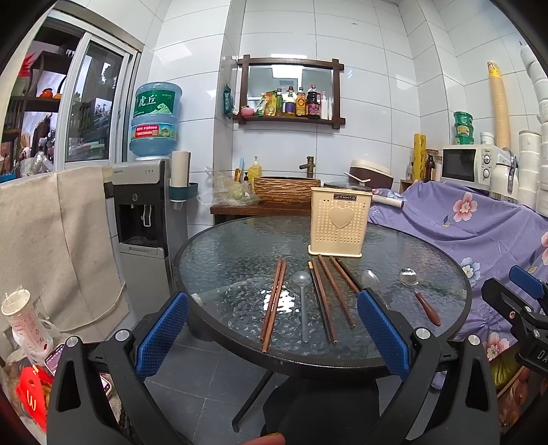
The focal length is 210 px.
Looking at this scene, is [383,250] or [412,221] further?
[412,221]

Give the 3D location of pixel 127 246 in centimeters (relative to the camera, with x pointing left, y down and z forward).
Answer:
(74.5, 8.6, 88.5)

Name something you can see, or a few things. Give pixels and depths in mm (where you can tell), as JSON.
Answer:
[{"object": "water dispenser", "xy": [144, 212]}, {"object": "clear plastic spoon", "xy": [302, 291]}, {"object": "wooden-handled spoon", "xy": [420, 293], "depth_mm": 316}, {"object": "metal spoon", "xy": [372, 280], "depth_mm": 339}, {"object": "basin", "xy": [286, 190], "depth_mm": 1040}, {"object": "round glass table", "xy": [240, 246]}]

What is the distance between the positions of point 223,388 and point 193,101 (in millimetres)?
1462

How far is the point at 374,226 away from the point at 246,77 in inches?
51.72

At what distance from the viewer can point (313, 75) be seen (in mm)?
1213

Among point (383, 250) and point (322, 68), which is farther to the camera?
point (322, 68)

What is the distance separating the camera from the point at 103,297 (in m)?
0.760

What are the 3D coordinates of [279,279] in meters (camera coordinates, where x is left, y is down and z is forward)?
(-0.010, 0.088, 0.370)

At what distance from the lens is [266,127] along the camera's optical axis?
4.407 feet

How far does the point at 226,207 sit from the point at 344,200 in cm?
72.0

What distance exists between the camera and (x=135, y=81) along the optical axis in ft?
2.607

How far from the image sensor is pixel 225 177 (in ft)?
3.595

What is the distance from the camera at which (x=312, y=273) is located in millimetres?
397

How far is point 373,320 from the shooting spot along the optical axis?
0.088m

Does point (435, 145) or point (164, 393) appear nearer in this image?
point (164, 393)

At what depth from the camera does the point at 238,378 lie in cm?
80.9

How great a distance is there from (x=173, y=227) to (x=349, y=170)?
111.8cm
